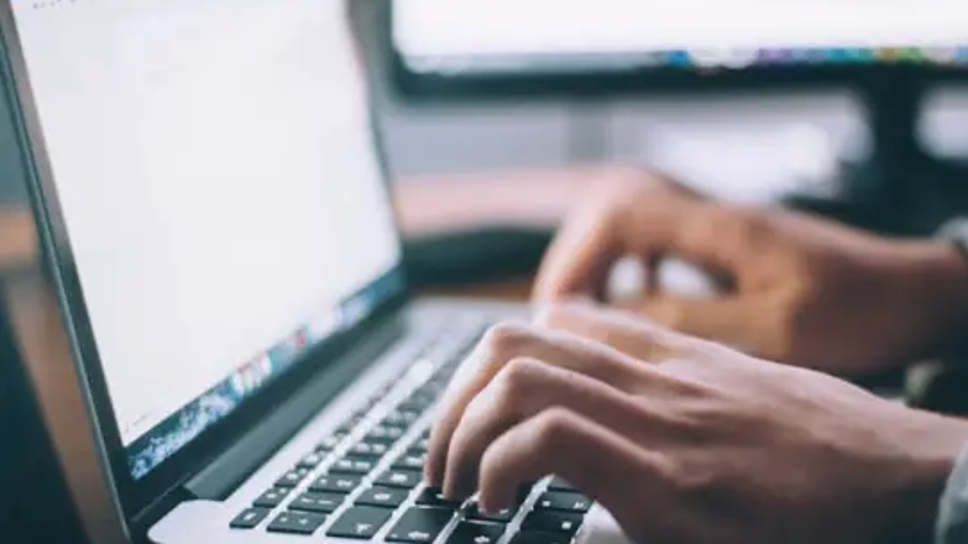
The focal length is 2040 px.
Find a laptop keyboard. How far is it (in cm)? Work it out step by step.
Location: (396, 489)
Opposite edges: (271, 485), (589, 500)
Apparent span = sqrt((589 - 271)^2 + (500 - 485)^2) = 318 px
Actual span: about 10.5 cm
Distance from the camera = focal length * actual span / apparent span = 2040 * 10.5 / 318 = 67.4 cm
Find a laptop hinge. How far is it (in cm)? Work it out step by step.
Location: (292, 416)
Opposite edges: (197, 498), (405, 319)
Apparent span = sqrt((405 - 197)^2 + (498 - 319)^2) = 274 px
Actual span: about 10.0 cm
Distance from the camera = focal length * actual span / apparent span = 2040 * 10.0 / 274 = 74.5 cm
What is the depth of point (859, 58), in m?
1.04
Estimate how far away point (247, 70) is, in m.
0.81
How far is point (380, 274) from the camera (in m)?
0.90
